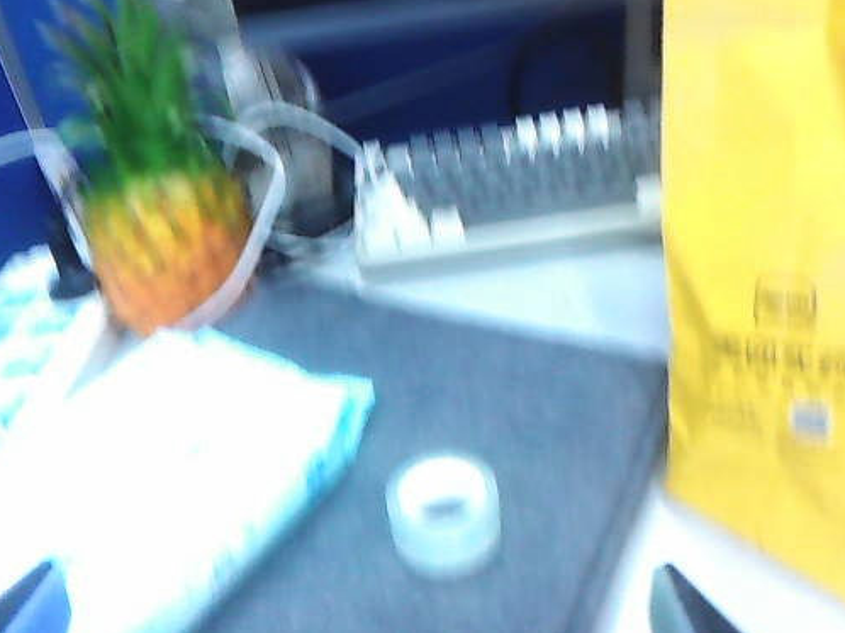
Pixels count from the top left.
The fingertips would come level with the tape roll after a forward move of 16 cm.
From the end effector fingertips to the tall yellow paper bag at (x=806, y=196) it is 20 cm.
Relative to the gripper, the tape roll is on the right.
